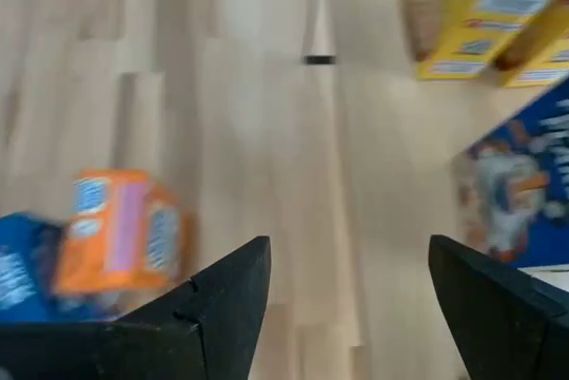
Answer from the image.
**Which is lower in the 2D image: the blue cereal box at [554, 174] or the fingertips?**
The fingertips

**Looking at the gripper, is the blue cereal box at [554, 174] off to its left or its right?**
Right

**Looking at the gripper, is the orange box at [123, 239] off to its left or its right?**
Left

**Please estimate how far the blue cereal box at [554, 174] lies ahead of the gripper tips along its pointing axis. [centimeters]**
3.9cm

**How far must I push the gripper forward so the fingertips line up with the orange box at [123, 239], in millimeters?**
84mm

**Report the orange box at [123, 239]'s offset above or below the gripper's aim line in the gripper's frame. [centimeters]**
Down by 4.3cm

